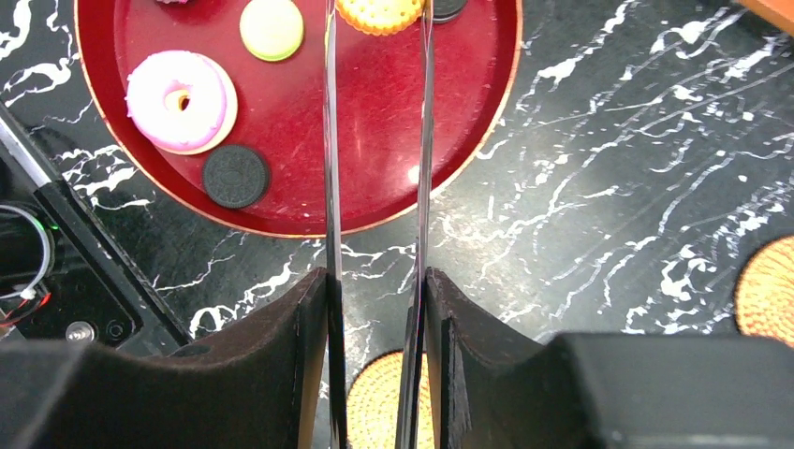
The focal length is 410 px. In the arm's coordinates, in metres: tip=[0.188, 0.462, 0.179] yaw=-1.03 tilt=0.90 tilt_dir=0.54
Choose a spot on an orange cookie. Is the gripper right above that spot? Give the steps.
Orange cookie: pixel (765, 289)
Spot straight below the gripper: (382, 257)
Gap right in the picture: about 0.298 m
Gap up in the picture: about -0.027 m
Picture right, in the arm's axes = (cos(yaw), sin(yaw)) = (cos(-1.03), sin(-1.03)) = (0.515, -0.857)
Picture up, in the arm's axes = (-sin(yaw), cos(yaw)) = (0.857, 0.515)
Move = gap right * picture right + gap up * picture up = 0.298 * (0.515, -0.857) + (-0.027) * (0.857, 0.515) = (0.130, -0.269) m
Target = tip + move = (0.188, 0.462) + (0.130, -0.269) = (0.318, 0.193) m
Distance to move = sqrt(0.130^2 + (-0.269)^2) = 0.299 m
Lined up (within 0.02 m)? 0.299 >= 0.02, so no
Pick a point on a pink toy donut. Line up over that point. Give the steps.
Pink toy donut: pixel (180, 88)
Spot straight below the gripper: (382, 257)
Gap right in the picture: about -0.136 m
Gap up in the picture: about 0.117 m
Picture right, in the arm's axes = (cos(yaw), sin(yaw)) = (cos(-1.03), sin(-1.03)) = (0.515, -0.857)
Picture up, in the arm's axes = (-sin(yaw), cos(yaw)) = (0.857, 0.515)
Move = gap right * picture right + gap up * picture up = -0.136 * (0.515, -0.857) + 0.117 * (0.857, 0.515) = (0.030, 0.177) m
Target = tip + move = (0.188, 0.462) + (0.030, 0.177) = (0.218, 0.639) m
Distance to move = sqrt(0.030^2 + 0.177^2) = 0.180 m
Lined up before moving (within 0.02 m)? 0.180 >= 0.02, so no
